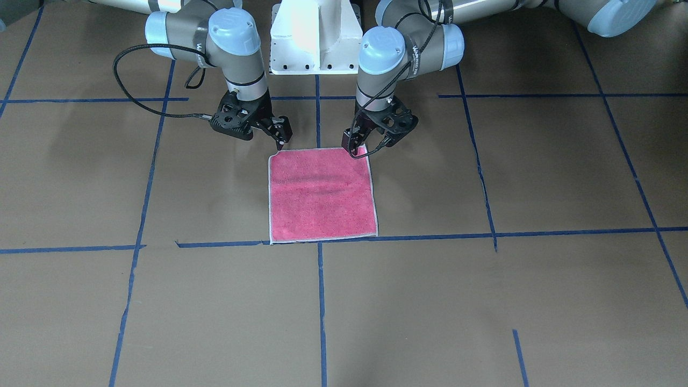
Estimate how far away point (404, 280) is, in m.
0.81
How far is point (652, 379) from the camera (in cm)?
74.8
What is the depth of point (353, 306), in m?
0.78
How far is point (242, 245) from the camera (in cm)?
81.7
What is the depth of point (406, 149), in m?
0.94
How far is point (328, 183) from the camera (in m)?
0.88
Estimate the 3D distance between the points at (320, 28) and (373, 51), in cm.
40.7
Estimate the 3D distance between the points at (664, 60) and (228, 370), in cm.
145.8
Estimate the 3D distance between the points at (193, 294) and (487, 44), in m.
1.04
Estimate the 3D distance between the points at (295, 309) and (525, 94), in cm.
83.5
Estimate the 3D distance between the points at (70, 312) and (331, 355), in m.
0.54
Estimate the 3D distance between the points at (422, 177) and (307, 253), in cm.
33.8
